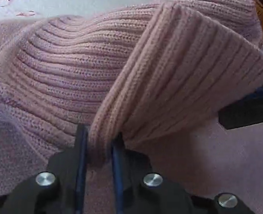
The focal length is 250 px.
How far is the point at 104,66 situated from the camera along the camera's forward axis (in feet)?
0.388

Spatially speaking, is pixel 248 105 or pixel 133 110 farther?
pixel 248 105

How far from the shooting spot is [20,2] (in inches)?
16.24

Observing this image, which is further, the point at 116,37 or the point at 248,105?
the point at 248,105

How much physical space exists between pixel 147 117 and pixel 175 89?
19mm

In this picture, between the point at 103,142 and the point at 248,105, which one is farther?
the point at 248,105

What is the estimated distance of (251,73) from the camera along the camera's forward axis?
0.410ft

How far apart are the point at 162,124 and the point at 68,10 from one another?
40.2 cm

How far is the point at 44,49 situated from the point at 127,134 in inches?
2.64

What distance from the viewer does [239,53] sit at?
0.374ft

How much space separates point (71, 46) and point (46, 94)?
0.096 ft

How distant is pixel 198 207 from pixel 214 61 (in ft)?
0.226

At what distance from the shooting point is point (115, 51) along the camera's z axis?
11.7 cm

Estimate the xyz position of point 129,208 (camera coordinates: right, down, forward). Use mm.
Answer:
(0, 33, 75)

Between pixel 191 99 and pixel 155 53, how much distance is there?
0.116 feet

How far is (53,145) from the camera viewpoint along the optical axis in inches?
4.60

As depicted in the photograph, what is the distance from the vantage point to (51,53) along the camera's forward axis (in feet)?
0.420

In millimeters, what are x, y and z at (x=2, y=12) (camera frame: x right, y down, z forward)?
(-231, -168, 372)

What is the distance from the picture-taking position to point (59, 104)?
4.69 inches

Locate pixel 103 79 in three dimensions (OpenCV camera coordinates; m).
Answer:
(-0.014, -0.014, 0.119)

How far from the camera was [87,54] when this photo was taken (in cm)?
11.9
